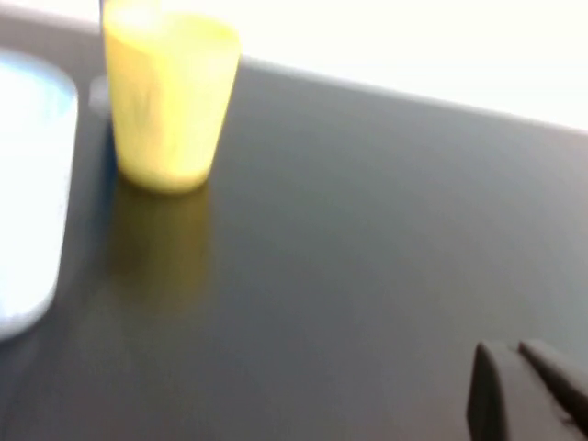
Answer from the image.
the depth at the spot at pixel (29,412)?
Looks like 20.1 centimetres.
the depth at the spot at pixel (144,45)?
Looks like 29.5 centimetres.
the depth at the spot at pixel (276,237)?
Looks like 32.6 centimetres.
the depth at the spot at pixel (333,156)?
Looks like 43.0 centimetres.
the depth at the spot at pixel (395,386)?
Looks like 25.2 centimetres.
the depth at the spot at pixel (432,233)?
Looks like 36.5 centimetres.
